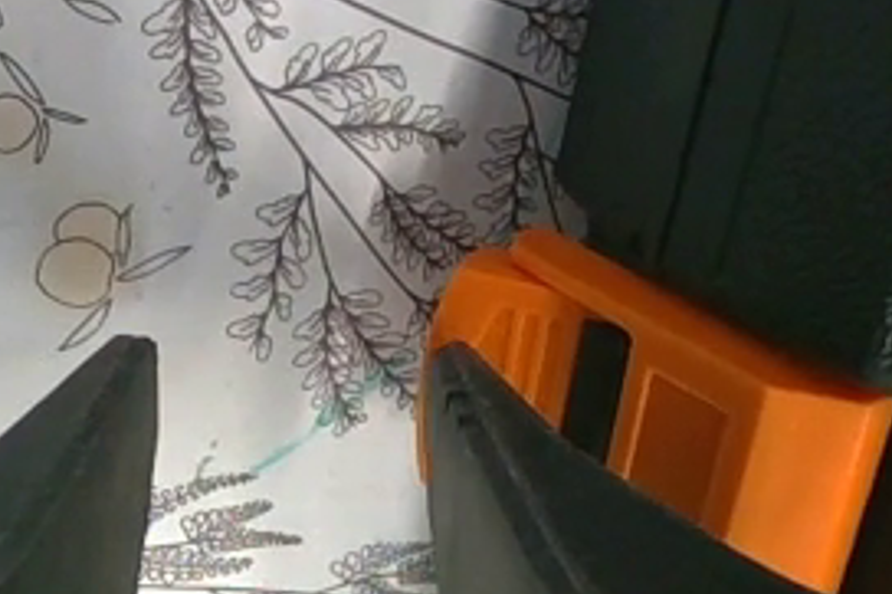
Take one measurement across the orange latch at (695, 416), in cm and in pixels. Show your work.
Real size ≈ 5.0 cm
Endpoints: (444, 293), (868, 501)
Size in pixels = sqrt((868 - 444)^2 + (501 - 293)^2) = 472 px
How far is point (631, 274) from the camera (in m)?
0.144
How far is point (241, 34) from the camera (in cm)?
14.8
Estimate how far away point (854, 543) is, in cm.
12.7
